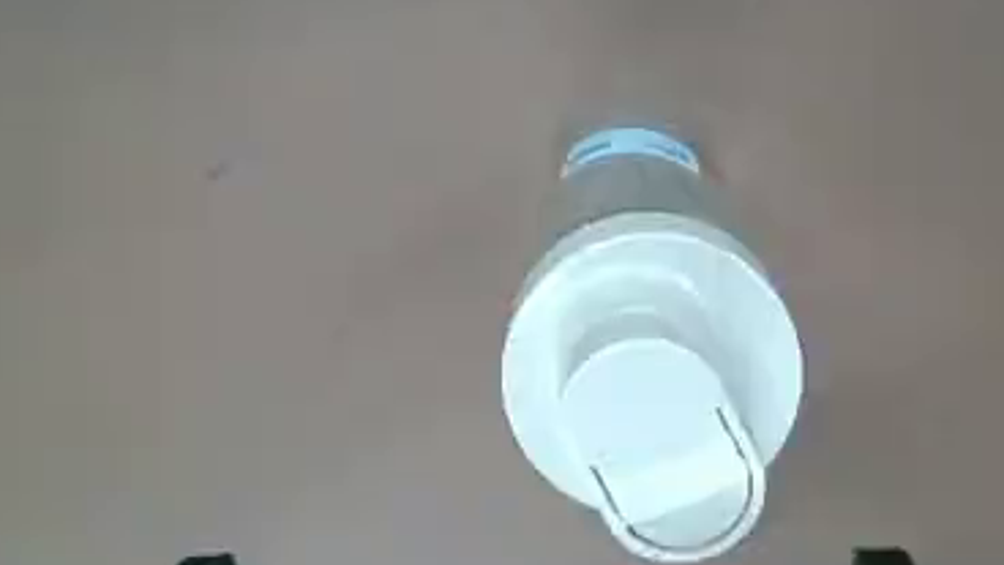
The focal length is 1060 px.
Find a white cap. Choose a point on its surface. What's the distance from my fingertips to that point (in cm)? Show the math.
Where the fingertips would meet: pixel (556, 560), depth ≈ 15.6 cm
White cap: pixel (650, 356), depth ≈ 17.1 cm
Ahead = object depth − fingertip depth = 17.1 − 15.6 = 1.5 cm
Right of the fingertips ≈ 1.4 cm
Down from the fingertips ≈ -2.8 cm
Straight-line distance = √(ahead² + right² + down²) = √(1.5² + 1.4² + (-2.8)²) = 3.5 cm
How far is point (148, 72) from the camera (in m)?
0.418
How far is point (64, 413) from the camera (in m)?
0.443
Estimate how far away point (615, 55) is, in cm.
41.8
